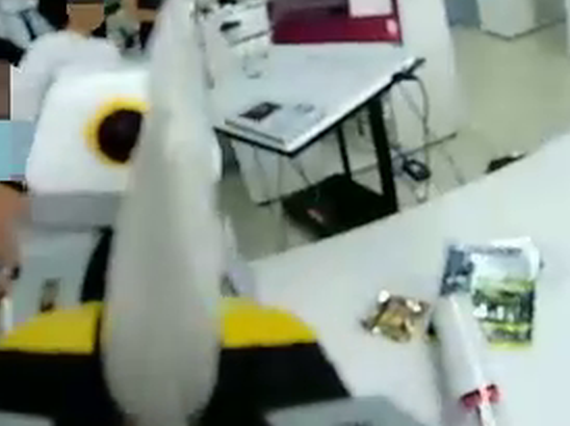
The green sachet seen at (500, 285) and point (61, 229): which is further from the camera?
The green sachet seen at (500, 285) is the more distant one.
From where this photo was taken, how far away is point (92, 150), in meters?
Point (92, 150) sits about 0.145 m away.
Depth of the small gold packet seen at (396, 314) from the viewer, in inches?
Depth: 18.3 in.
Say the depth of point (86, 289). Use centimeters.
The depth is 14.7 cm.
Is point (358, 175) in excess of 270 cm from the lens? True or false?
False.
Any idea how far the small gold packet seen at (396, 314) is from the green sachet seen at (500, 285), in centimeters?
12.3 cm
